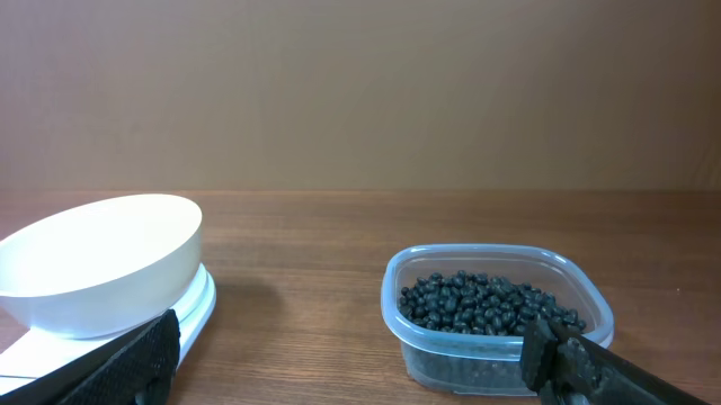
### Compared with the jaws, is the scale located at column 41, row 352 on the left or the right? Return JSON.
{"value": "left"}

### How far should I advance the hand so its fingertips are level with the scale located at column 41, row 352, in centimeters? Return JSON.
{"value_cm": 15}

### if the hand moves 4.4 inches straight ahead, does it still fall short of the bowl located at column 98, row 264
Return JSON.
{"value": true}

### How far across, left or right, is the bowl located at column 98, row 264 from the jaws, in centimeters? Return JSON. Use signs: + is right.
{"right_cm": -27}

